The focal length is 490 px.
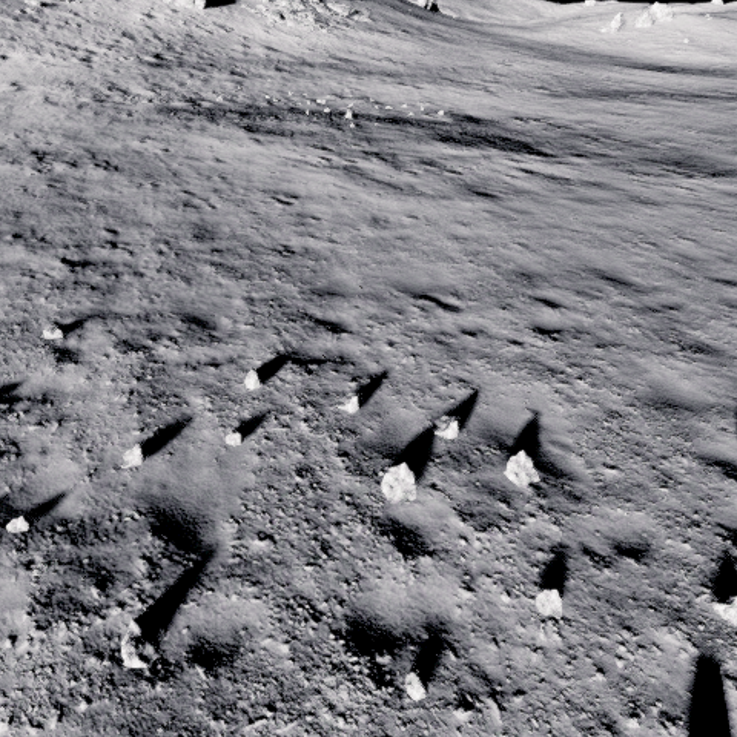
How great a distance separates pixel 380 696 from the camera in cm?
413

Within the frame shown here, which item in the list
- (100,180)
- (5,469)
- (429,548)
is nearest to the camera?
(429,548)

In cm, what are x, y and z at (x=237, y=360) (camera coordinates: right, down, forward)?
(-200, -15, 757)

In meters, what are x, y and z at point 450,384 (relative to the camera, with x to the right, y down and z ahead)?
(1.20, 0.21, 7.17)

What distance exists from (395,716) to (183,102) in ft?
91.2

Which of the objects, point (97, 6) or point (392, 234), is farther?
point (97, 6)

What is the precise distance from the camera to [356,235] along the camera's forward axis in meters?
11.5

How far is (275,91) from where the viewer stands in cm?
2777

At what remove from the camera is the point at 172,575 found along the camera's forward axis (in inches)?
192

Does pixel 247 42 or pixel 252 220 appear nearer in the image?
pixel 252 220

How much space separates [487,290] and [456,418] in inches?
157

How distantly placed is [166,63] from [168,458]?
1396 inches

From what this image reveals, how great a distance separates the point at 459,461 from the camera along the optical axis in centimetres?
605

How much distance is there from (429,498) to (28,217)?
11.9m

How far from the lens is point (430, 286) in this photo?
9579 mm

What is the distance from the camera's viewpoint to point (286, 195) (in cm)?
1361

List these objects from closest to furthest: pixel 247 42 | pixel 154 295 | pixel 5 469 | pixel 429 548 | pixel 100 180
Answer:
pixel 429 548 → pixel 5 469 → pixel 154 295 → pixel 100 180 → pixel 247 42

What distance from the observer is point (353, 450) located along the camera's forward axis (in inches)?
243

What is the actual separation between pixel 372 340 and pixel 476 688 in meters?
5.02

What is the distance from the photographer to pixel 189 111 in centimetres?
2258

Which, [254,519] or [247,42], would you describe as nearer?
[254,519]

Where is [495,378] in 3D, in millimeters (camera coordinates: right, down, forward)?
(1899, 128, 7334)

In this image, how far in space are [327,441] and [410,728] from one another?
10.1 ft
